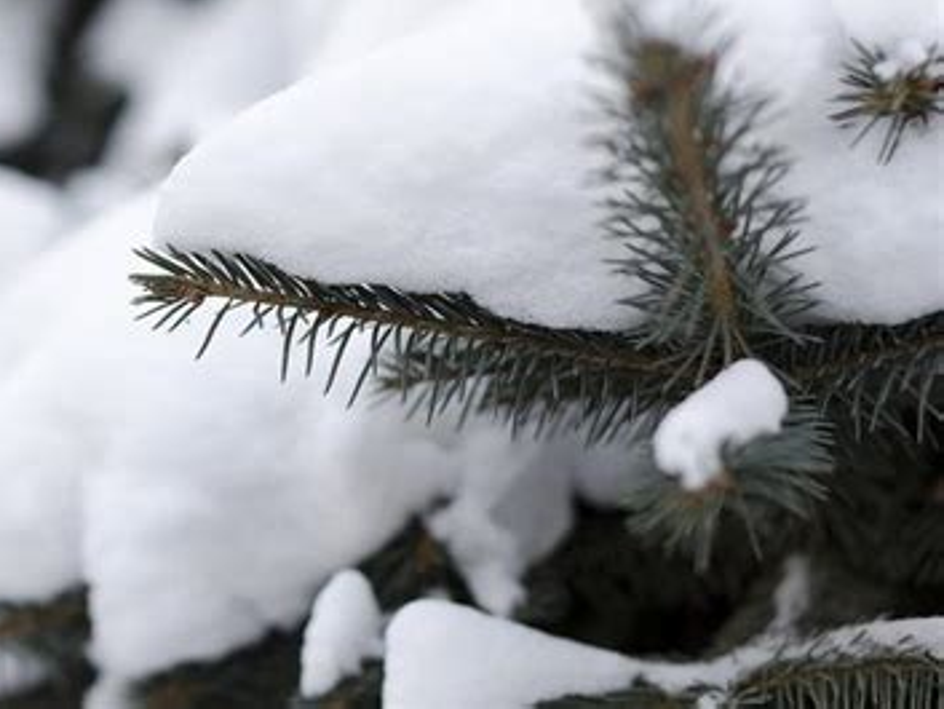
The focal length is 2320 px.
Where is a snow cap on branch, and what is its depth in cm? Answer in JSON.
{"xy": [718, 421], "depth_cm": 51.2}
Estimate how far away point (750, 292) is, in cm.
55.2
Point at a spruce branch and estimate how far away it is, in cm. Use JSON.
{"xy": [410, 335], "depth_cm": 58.7}
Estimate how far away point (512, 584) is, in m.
0.69
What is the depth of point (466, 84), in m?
0.60
